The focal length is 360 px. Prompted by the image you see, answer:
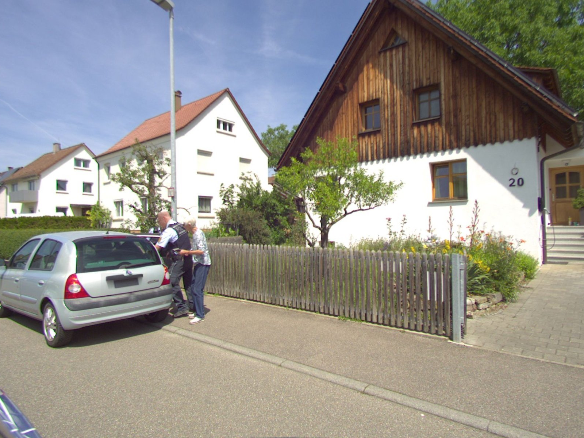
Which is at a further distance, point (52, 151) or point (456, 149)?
point (52, 151)

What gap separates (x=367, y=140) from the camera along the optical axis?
1379cm

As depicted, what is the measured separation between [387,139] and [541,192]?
5.02 m

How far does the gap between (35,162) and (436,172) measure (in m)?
46.3

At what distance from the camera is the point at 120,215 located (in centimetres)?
2674

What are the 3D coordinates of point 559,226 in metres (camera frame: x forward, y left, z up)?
(12.36, -9.00, -0.25)

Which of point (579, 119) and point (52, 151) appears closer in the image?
point (579, 119)

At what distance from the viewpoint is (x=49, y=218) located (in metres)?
31.9

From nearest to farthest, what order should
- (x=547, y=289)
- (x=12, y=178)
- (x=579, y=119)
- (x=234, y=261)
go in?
(x=234, y=261), (x=547, y=289), (x=579, y=119), (x=12, y=178)

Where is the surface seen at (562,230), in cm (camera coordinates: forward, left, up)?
(1209, -889, -38)

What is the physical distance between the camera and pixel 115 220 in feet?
87.7

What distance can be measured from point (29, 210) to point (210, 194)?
25483 millimetres

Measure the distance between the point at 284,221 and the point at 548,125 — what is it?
387 inches

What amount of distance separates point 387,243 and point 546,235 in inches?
182

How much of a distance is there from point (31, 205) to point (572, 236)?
144 ft

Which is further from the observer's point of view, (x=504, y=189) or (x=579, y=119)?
(x=504, y=189)

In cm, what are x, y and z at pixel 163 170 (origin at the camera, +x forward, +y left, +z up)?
(1199, 424, 155)

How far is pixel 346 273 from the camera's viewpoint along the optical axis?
7.75m

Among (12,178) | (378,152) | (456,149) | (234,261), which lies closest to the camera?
(234,261)

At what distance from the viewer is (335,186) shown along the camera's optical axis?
7.24m

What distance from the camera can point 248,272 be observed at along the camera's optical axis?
318 inches

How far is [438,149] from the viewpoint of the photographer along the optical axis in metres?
12.2

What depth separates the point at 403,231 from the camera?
12.7 meters
